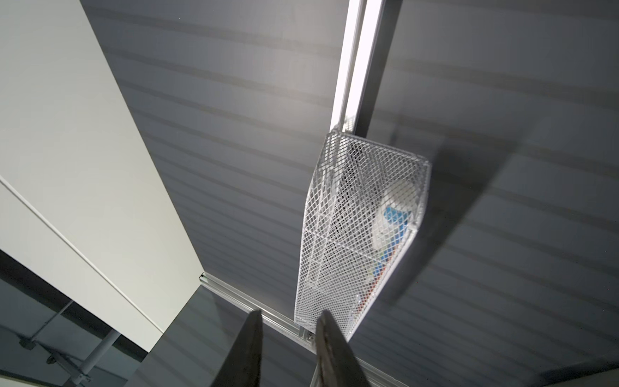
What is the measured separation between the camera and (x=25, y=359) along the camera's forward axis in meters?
1.73

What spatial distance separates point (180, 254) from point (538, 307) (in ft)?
3.02

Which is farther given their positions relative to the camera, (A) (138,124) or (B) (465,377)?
(B) (465,377)

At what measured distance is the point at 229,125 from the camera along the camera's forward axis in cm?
39.9

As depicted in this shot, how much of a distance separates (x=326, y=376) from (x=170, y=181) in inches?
26.00

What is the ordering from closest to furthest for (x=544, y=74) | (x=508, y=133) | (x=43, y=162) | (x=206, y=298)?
(x=544, y=74) → (x=508, y=133) → (x=43, y=162) → (x=206, y=298)

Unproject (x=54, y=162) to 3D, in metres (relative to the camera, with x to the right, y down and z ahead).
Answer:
(-0.506, -0.057, 0.426)

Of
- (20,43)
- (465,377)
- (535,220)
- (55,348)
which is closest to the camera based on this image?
(535,220)

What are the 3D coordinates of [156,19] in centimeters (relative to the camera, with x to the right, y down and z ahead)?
(-22.6, -23.9, 32.5)

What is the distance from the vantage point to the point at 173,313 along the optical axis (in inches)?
35.15

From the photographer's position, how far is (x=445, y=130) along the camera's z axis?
0.28 m

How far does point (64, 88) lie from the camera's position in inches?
16.00

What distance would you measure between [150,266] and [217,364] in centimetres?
39.4

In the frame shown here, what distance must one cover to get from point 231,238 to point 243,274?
20.3 centimetres

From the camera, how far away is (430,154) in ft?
1.00

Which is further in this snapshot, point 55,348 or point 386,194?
point 55,348

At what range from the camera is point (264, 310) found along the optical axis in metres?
0.91

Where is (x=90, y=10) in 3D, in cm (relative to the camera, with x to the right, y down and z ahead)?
(-36.9, -29.0, 36.3)

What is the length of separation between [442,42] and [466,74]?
3.8 centimetres

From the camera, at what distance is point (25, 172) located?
1.295 ft

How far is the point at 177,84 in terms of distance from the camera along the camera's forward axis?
0.39 metres

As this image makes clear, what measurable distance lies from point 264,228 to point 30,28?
0.53 metres

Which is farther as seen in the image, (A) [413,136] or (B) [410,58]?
(A) [413,136]
